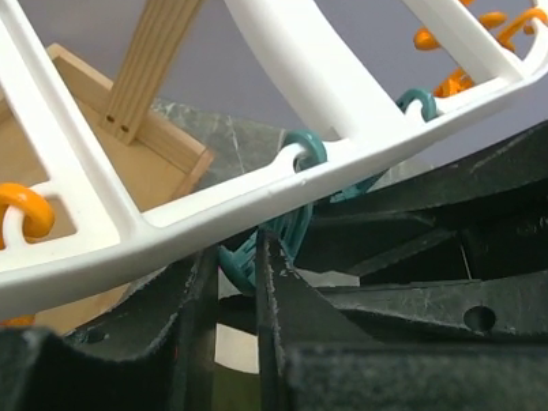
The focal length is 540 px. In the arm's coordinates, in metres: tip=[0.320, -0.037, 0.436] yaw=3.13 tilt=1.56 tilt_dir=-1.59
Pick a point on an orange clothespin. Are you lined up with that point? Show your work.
Orange clothespin: pixel (8, 193)
Where the gripper would land if lowered vertically: (241, 239)
Offset right in the picture ≈ -0.059 m
Offset up in the picture ≈ -0.019 m (measured parallel to the ground, though from here the point appears above the landing spot)
Picture right, in the arm's axes = (cos(yaw), sin(yaw)) = (cos(3.13), sin(3.13)) = (-1.000, 0.012)
Picture up, in the arm's axes = (-sin(yaw), cos(yaw)) = (-0.012, -1.000)
Move = offset right × picture right + offset up × picture up = -0.059 × (-1.000, 0.012) + (-0.019) × (-0.012, -1.000) = (0.059, 0.018) m
Target = tip + move = (0.320, -0.037) + (0.059, 0.018) = (0.379, -0.019) m
Distance to move = √(0.059² + 0.018²) = 0.062 m
Lined up (within 0.02 m)? 0.062 ≥ 0.02, so no
